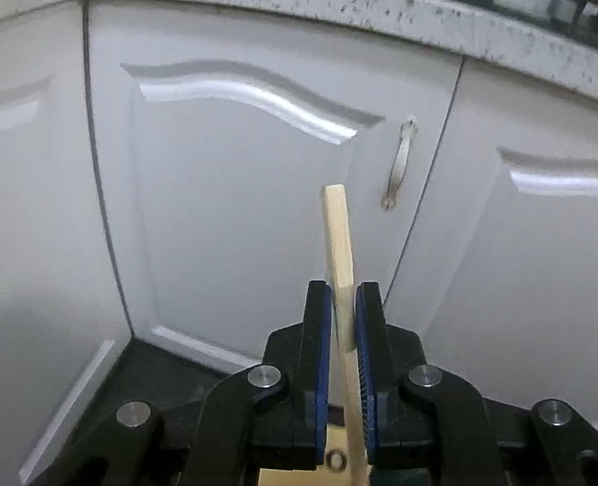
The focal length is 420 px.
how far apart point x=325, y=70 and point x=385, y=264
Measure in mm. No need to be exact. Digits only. 255
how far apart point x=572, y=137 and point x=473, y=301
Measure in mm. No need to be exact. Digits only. 257
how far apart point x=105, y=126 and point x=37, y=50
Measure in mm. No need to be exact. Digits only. 159
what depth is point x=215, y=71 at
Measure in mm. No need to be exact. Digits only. 430
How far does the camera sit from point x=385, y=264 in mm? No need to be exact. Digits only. 530
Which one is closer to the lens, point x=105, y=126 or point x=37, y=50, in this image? point x=37, y=50
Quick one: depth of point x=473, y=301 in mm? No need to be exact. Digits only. 529
